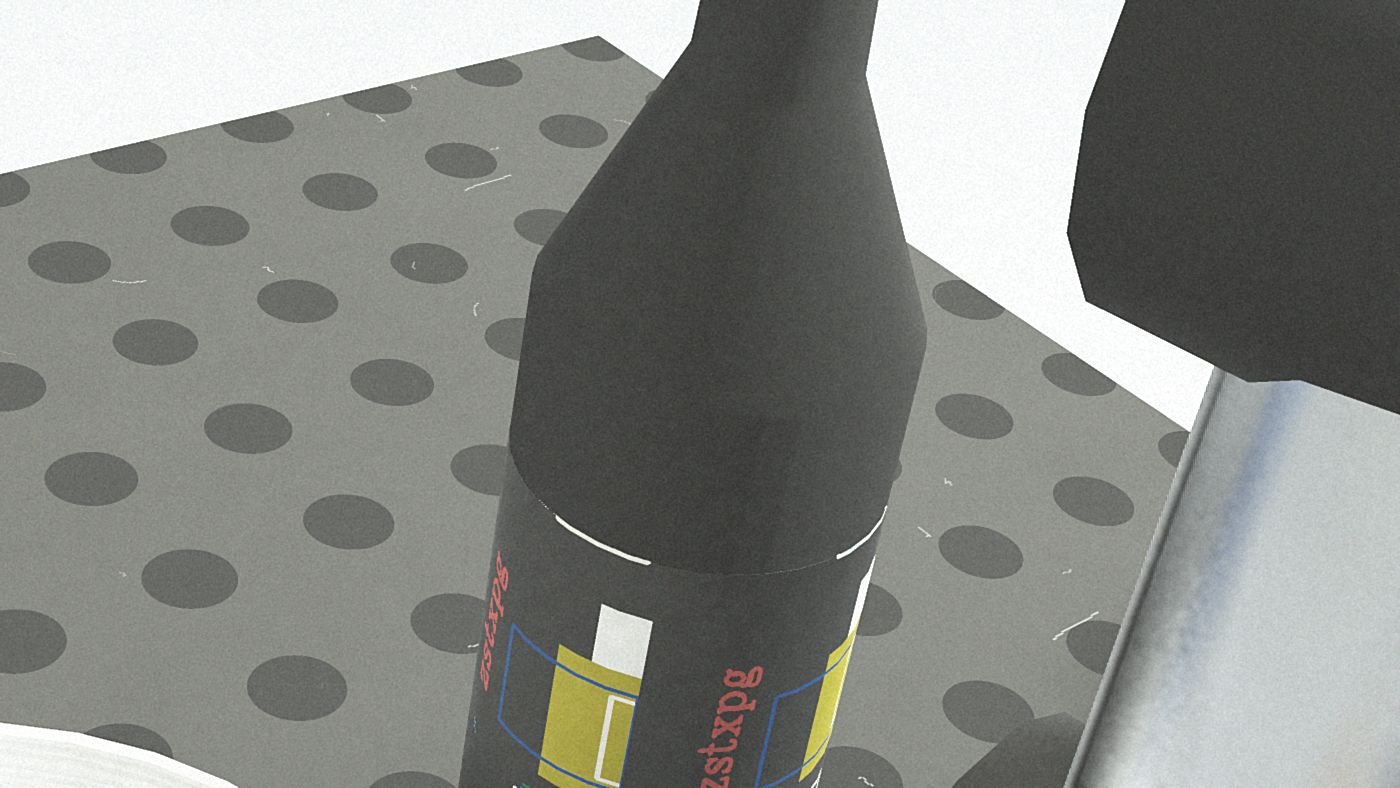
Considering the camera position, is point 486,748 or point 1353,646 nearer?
point 1353,646

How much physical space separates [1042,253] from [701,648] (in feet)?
6.612

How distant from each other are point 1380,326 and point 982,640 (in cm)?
47.5

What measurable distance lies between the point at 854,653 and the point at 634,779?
208 millimetres

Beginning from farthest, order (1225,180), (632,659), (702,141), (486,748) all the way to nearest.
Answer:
1. (486,748)
2. (632,659)
3. (702,141)
4. (1225,180)

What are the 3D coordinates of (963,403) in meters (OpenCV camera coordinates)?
(0.085, 0.003, 0.809)

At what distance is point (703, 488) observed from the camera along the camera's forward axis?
17.90 inches

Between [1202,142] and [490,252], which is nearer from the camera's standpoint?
[1202,142]

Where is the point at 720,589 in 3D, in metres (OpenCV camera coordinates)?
(0.004, 0.036, 0.467)

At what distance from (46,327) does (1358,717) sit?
0.570 meters

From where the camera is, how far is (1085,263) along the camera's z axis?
263 mm

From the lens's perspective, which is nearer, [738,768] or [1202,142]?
[1202,142]

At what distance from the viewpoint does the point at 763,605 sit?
0.472m

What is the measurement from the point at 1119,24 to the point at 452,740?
42.6cm

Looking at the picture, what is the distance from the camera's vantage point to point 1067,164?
103.24 inches

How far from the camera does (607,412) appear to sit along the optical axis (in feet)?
1.488

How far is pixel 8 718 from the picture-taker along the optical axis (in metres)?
0.620

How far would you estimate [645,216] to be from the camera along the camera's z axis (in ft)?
1.464

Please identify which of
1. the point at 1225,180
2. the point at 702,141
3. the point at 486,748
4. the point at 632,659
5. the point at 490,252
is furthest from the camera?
the point at 490,252

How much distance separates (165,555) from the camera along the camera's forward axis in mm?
682

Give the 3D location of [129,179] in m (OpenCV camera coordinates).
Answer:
(-0.191, -0.072, 0.843)

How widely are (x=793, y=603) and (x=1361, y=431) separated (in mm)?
233

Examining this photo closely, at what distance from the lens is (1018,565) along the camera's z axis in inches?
29.15
